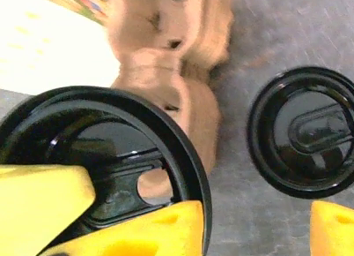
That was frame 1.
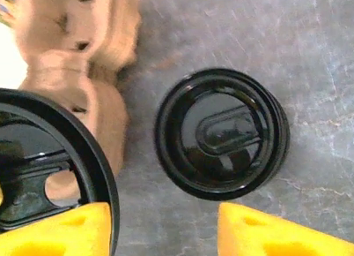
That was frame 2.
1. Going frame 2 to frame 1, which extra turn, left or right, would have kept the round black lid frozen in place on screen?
Right.
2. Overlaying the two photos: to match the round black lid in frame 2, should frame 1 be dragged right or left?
Left.
